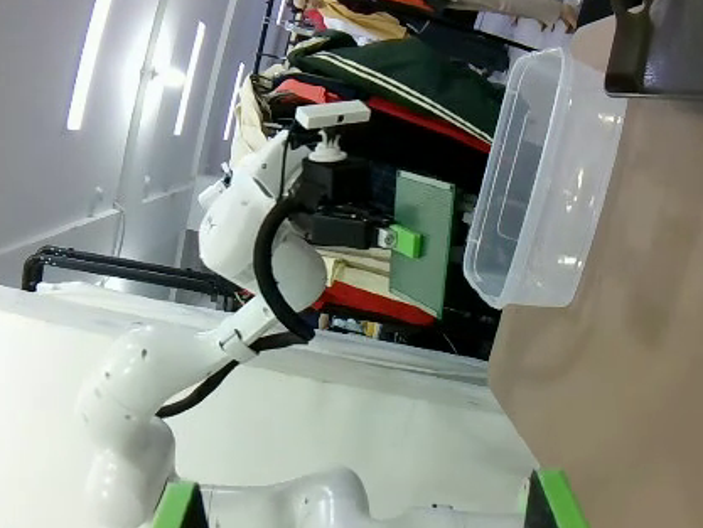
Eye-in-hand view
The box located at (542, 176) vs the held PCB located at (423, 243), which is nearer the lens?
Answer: The held PCB
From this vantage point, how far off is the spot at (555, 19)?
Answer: 2.98m
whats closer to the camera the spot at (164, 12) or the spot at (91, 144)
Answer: The spot at (91, 144)
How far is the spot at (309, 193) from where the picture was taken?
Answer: 0.64m
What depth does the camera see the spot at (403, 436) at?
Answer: 1.97m
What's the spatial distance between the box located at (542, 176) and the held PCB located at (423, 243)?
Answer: 0.21m
